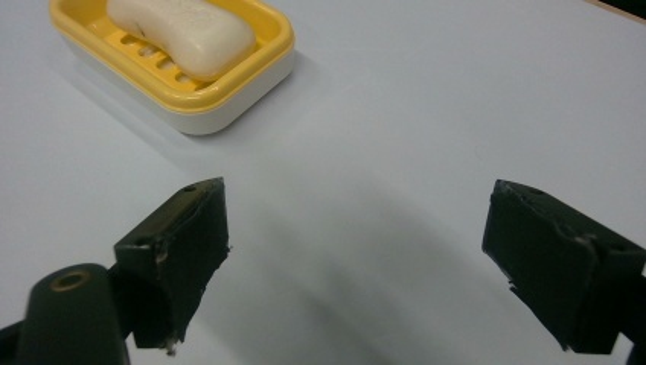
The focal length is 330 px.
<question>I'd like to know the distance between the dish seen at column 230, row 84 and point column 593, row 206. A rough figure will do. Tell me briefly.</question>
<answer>I'd say 22 centimeters.</answer>
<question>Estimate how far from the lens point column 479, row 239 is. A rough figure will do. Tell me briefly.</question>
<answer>That's 18 centimeters.</answer>
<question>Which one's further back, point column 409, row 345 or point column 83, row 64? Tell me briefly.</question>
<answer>Point column 83, row 64 is deeper.</answer>
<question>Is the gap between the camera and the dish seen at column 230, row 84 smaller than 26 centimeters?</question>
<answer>yes</answer>
